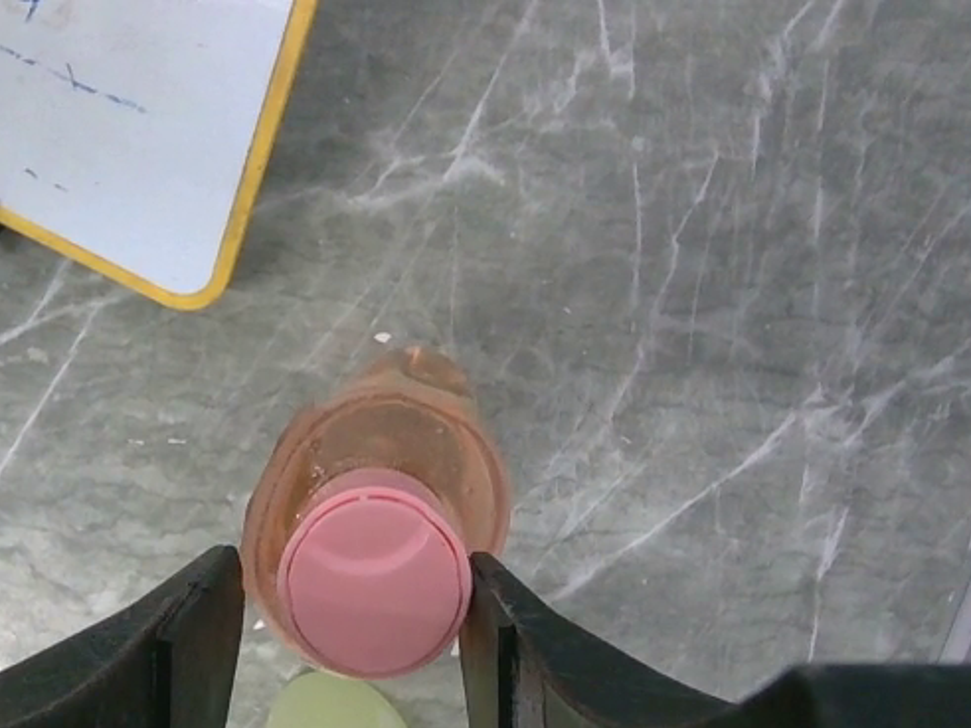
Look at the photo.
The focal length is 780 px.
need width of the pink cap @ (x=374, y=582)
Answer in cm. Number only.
3.1
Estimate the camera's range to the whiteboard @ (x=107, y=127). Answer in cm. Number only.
25.6
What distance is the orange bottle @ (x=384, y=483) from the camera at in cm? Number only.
13.1
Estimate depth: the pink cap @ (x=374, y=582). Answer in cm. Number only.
12.7
